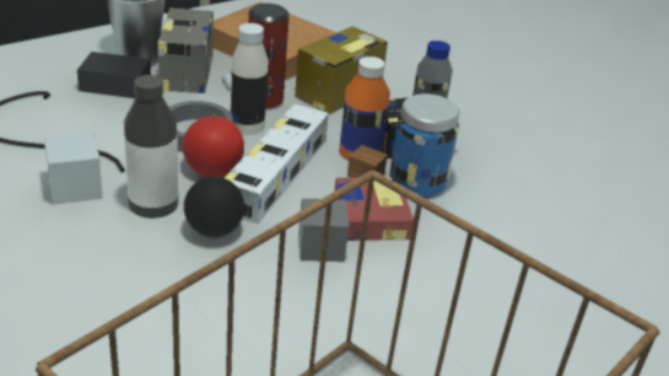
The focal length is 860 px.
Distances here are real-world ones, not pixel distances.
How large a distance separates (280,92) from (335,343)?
17.78 inches

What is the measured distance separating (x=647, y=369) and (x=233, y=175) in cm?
47.1

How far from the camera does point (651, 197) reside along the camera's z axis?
1.08m

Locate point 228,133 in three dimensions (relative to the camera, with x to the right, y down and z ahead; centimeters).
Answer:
(-12.3, -6.4, 99.8)

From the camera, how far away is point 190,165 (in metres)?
1.01

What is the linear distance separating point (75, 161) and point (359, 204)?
318mm

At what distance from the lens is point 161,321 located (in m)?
0.82

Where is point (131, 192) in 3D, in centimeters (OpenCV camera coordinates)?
(-22.5, 0.5, 94.3)

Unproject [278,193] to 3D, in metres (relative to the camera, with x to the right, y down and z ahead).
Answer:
(-0.066, 0.006, 0.999)

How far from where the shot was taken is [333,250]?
0.91m

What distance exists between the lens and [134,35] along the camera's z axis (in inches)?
47.21

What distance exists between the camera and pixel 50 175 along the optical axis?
3.069 ft

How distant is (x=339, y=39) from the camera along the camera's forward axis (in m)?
1.20

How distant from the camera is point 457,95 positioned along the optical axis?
1.26 meters

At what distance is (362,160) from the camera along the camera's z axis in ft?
3.40
